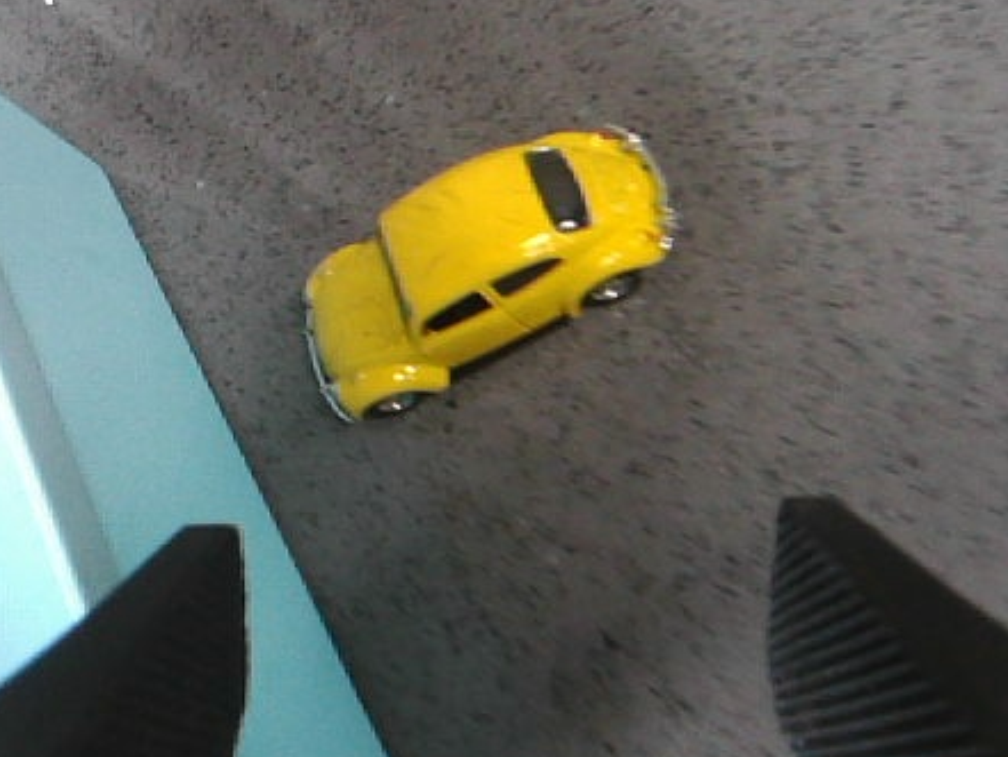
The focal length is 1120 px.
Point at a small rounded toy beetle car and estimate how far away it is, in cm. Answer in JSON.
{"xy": [533, 232], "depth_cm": 28.0}
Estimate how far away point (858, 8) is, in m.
0.303
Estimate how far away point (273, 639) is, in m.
0.269
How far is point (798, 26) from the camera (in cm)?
30.8
